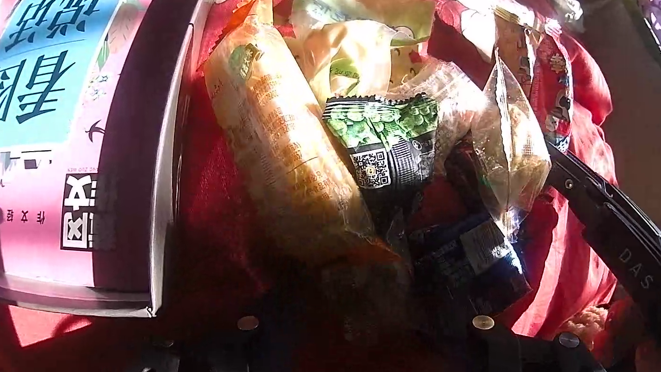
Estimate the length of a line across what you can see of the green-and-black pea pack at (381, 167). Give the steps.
Actual size: about 4.6 cm
Edges: (379, 98), (384, 228)
Size in pixels = sqrt((384 - 379)^2 + (228 - 98)^2) = 130 px
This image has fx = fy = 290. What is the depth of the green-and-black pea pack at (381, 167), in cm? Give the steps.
Depth = focal length * actual size / size in pixels = 290 * 4.6 / 130 = 10.3 cm
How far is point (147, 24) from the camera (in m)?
0.094
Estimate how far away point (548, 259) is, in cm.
16.8
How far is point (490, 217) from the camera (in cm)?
12.8
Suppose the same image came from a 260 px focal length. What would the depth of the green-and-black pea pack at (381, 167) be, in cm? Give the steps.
Depth = focal length * actual size / size in pixels = 260 * 4.6 / 130 = 9.2 cm
